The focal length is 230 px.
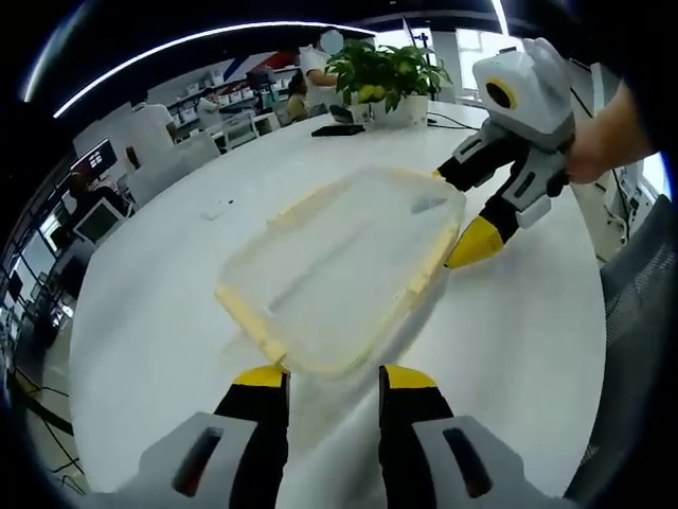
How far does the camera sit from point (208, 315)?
7.78 inches

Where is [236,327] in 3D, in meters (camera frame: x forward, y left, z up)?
(0.183, 0.089, -0.058)

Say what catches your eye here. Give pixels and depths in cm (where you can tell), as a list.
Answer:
- white table (148, 339)
- white counter (160, 318): 20.3 cm

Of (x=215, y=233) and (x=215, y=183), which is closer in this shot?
(x=215, y=233)

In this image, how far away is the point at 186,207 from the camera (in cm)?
43.7

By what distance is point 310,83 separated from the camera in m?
1.156

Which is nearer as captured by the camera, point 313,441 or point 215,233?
point 313,441

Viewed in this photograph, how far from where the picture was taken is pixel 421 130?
55.9 cm

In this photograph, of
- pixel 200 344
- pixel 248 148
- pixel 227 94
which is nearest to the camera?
pixel 200 344

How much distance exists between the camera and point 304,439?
0.111 m

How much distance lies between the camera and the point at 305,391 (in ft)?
0.446

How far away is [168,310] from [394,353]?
0.251m

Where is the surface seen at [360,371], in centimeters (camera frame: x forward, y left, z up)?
(14.1, -1.7, -7.5)

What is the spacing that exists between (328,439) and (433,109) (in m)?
1.361

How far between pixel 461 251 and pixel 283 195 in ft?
0.956

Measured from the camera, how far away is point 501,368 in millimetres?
115

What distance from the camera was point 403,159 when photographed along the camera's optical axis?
1.281 ft

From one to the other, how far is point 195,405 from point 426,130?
0.775 meters
